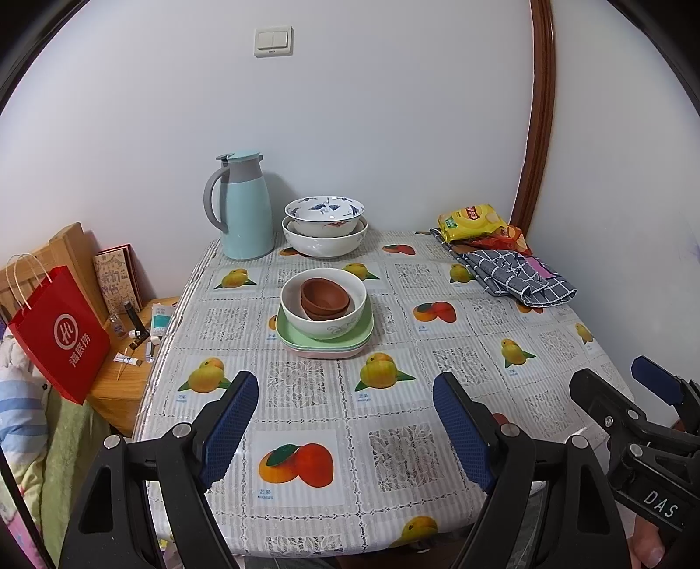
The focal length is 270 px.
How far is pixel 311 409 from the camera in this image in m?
0.313

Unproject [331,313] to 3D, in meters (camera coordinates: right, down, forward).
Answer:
(-0.019, 0.012, 0.367)

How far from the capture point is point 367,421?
30.4cm

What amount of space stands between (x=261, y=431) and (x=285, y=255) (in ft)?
1.329

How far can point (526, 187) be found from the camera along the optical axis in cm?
67.8

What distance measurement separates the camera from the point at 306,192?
0.647m

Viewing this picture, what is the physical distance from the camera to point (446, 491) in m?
0.232

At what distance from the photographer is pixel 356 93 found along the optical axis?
1.652 ft

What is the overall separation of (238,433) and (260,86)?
684 millimetres

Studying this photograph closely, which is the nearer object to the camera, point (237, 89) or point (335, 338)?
point (335, 338)

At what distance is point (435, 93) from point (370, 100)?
0.184 m

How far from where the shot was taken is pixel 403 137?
59.1cm

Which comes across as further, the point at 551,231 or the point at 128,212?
the point at 551,231

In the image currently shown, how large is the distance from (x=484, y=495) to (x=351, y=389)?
0.723ft

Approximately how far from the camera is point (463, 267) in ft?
1.938

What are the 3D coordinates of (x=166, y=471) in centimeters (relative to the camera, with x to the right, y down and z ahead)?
(-5.0, 4.7, 5.2)

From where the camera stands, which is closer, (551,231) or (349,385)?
(349,385)

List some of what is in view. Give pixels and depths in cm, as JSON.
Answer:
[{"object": "jug", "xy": [243, 215], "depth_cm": 51.5}, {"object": "worktop", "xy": [437, 350], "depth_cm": 40.0}, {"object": "white bowl", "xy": [323, 321], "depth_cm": 33.4}]
